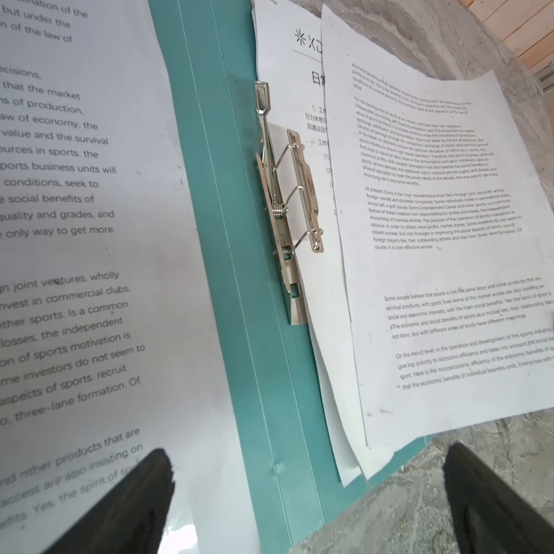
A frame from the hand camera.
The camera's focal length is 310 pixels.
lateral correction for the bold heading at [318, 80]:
right
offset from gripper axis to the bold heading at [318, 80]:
right: 1.1 centimeters; up: 11.1 centimeters
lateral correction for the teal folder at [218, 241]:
left
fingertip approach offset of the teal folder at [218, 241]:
9.8 centimeters
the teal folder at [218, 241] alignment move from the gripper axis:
left: 4.7 centimeters; up: 3.2 centimeters
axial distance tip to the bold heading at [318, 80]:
21.0 centimeters
